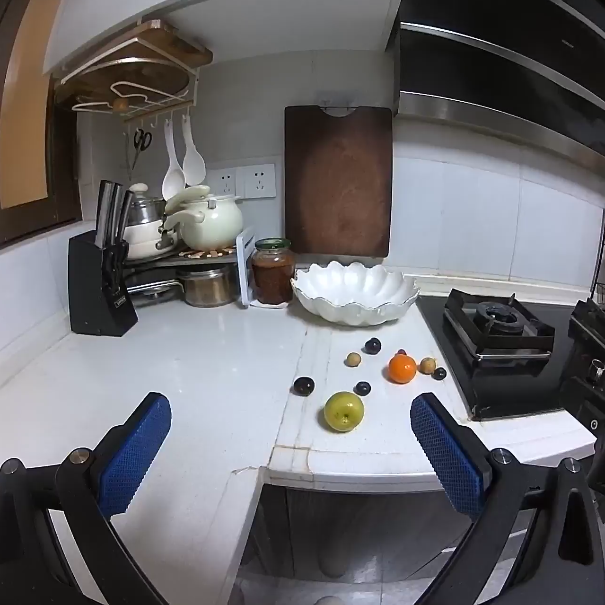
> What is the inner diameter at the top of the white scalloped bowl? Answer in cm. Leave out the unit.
26.7
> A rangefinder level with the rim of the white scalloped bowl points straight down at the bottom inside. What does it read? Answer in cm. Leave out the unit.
6.2
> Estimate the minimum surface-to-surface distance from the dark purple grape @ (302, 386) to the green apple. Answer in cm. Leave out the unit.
5.8
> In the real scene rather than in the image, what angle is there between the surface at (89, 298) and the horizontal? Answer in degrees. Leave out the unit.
89
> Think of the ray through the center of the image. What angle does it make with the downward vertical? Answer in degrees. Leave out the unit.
67
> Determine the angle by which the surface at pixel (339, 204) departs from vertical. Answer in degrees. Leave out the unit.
1
